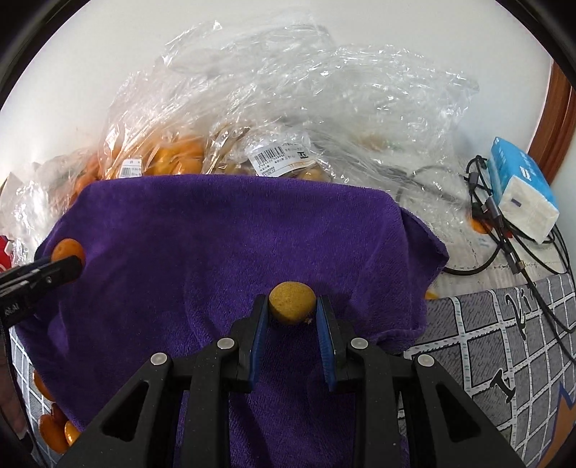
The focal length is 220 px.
<question>does point [200, 171] sit further than 42 centimetres away from the lens
True or false?</question>
<answer>False.</answer>
<question>distance the small dull-yellow round fruit at [292, 301] and point [297, 413]
I need it in cm. Roughly is fine. Don't use digits.</question>
<answer>Six centimetres.</answer>
<question>What's the additional depth of point [110, 206] compared with the small dull-yellow round fruit at [292, 301], in cm? Roughly is fine. Don't use digits.</question>
<answer>Seven centimetres.</answer>
<question>Is point [297, 413] less than 5 centimetres out from the lens? True or false?</question>
<answer>False.</answer>
<question>How far into the scene is point [417, 212], counting from the camera, in cm? Roughly is fine. Don't use digits.</question>
<answer>Seventeen centimetres.</answer>
<question>What distance is point [157, 115] from the camera at, in cm? Roughly is fine. Don't use digits.</question>
<answer>Twenty centimetres.</answer>
<question>i need the depth for point [136, 223]
I need it in cm. Roughly is fine. Don't use digits.</question>
<answer>Seventeen centimetres.</answer>
<question>Can you tell how far point [405, 192] is from the camera, in cm? Roughly is fine. Don't use digits.</question>
<answer>Eighteen centimetres.</answer>
